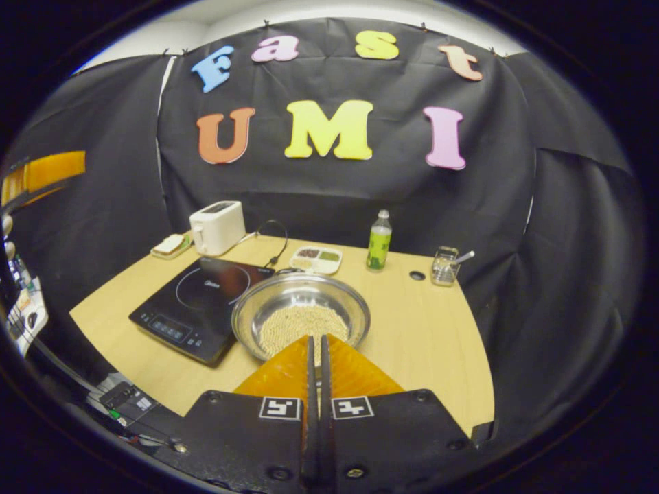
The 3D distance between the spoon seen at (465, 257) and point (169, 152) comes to 137.4cm.
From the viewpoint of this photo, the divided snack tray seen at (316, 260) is 72.0cm away.
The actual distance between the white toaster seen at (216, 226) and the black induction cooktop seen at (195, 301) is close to 34.4cm.
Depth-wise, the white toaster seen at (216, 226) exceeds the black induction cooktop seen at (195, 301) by 25.0cm.
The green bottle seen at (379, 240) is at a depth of 64.2cm.
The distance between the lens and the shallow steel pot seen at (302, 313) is 48.5cm.
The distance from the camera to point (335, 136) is 79.7cm.
